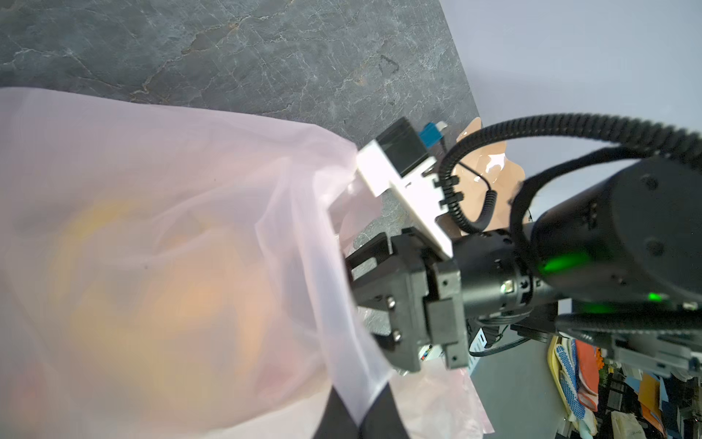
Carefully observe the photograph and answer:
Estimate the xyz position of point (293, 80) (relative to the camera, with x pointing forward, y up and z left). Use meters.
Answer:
(0.326, 0.167, 0.082)

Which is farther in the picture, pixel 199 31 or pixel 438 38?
pixel 438 38

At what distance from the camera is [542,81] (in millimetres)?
509

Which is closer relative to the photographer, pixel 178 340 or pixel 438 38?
pixel 178 340

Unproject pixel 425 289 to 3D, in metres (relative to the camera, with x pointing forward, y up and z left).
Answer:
(0.144, -0.040, -0.041)

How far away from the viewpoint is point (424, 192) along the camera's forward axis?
156mm

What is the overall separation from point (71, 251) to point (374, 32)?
18.27 inches

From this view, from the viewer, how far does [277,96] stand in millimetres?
312

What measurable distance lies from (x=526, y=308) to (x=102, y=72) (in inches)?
15.56

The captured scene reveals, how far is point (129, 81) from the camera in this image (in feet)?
0.769

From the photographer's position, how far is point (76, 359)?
195 millimetres

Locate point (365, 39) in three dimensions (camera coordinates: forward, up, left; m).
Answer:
(0.402, 0.268, -0.016)

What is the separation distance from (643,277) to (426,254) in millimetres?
94

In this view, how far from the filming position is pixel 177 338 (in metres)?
0.227

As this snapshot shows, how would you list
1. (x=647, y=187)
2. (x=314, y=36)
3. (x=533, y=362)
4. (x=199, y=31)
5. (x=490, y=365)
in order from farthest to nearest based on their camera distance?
(x=533, y=362) > (x=490, y=365) > (x=314, y=36) > (x=199, y=31) > (x=647, y=187)

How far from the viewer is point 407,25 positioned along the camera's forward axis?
18.25 inches

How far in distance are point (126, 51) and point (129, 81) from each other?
27 millimetres

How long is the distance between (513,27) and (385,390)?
2.174ft

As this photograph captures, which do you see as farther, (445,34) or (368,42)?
(445,34)

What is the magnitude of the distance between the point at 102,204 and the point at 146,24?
0.172 m

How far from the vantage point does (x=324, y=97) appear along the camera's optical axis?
35.0cm

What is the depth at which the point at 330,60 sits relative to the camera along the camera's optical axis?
14.22 inches

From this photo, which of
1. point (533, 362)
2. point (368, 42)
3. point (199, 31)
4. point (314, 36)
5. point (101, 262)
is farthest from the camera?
point (533, 362)
